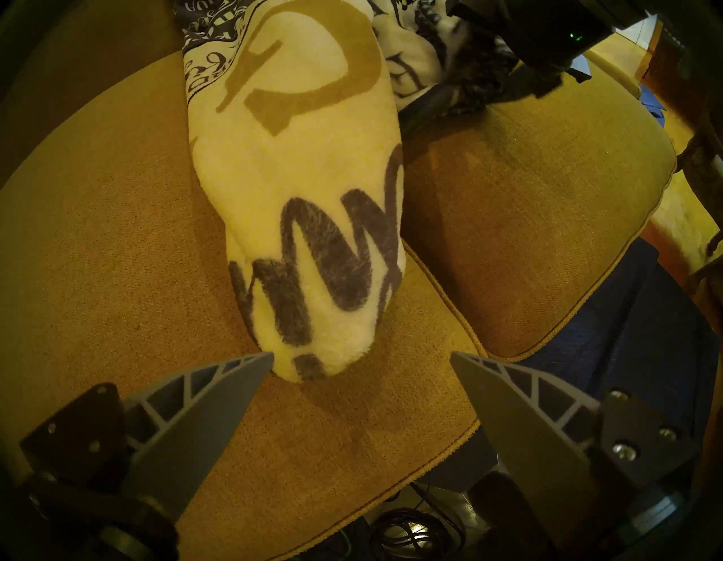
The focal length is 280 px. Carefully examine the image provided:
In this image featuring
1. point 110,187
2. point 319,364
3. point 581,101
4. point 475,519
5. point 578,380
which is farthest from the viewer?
point 578,380

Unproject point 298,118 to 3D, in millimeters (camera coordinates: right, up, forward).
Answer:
(-35, 90, 145)

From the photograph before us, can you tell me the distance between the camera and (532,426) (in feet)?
0.215

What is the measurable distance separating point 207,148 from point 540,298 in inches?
11.21

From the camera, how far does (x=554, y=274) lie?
234mm

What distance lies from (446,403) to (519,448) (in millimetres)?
135

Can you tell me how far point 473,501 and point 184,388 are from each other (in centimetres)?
65.1

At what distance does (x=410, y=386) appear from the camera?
0.637 ft

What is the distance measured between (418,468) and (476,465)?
0.493 m

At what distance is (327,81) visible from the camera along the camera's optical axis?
0.496ft

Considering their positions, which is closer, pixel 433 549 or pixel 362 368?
pixel 362 368

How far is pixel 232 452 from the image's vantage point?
15.7cm

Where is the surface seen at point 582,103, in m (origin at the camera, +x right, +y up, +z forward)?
(0.287, 0.230, 0.288)

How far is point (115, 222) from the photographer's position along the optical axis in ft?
0.692

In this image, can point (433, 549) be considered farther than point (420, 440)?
Yes

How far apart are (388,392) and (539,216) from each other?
0.673 feet

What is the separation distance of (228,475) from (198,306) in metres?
0.112

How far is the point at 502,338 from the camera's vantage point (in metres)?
0.242

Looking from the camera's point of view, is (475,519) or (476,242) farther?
(475,519)

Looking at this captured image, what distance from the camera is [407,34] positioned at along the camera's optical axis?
0.221 metres

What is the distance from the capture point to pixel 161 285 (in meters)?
0.187

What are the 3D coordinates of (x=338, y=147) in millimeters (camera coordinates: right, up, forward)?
(-12, 72, 143)

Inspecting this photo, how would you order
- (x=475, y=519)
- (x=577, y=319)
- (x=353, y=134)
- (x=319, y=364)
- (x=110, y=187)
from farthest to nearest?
(x=577, y=319) → (x=475, y=519) → (x=110, y=187) → (x=353, y=134) → (x=319, y=364)
